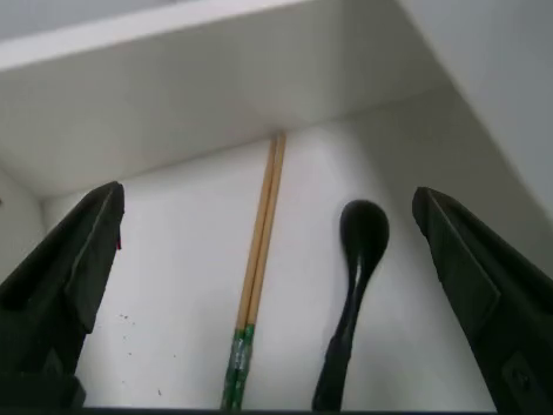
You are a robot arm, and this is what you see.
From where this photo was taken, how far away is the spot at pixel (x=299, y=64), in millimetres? 272 millimetres
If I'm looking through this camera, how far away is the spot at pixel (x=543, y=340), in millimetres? 76 millimetres
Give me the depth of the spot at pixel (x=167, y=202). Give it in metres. 0.305 metres
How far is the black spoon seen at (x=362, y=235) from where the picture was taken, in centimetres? 30.0 centimetres
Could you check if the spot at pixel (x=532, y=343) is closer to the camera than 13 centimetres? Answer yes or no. yes
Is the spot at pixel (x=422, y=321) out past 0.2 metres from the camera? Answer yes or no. yes
